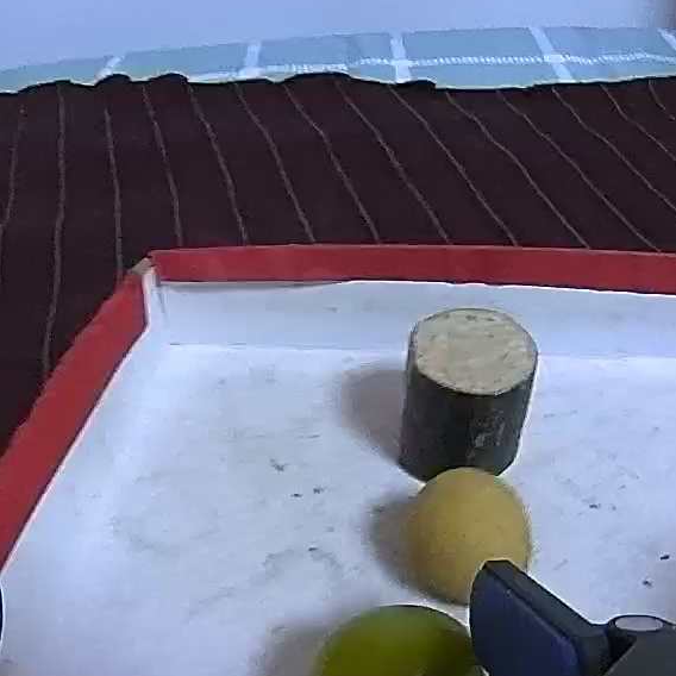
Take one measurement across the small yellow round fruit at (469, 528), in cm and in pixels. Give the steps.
Actual size: about 3.0 cm
Opposite edges: (406, 567), (519, 499)
Size in pixels = sqrt((519 - 406)^2 + (567 - 499)^2) = 132 px
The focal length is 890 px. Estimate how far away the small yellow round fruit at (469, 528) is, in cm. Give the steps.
Depth = focal length * actual size / size in pixels = 890 * 3.0 / 132 = 20.2 cm
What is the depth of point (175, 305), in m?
0.264
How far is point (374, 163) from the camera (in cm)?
37.1
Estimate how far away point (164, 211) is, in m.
0.361
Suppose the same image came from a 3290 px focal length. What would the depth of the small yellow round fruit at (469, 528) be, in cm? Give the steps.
Depth = focal length * actual size / size in pixels = 3290 * 3.0 / 132 = 74.8 cm
